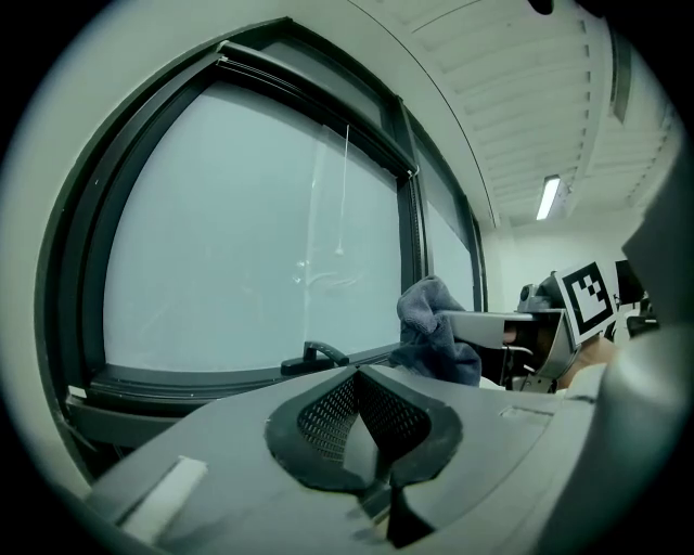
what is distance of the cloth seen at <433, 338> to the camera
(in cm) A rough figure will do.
14 cm

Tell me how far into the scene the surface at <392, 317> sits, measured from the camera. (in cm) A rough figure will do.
54 cm

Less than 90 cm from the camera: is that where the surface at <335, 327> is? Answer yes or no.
Yes

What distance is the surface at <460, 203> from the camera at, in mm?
1871 mm

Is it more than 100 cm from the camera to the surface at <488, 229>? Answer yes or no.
Yes

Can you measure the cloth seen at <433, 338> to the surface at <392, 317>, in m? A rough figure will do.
0.41 m

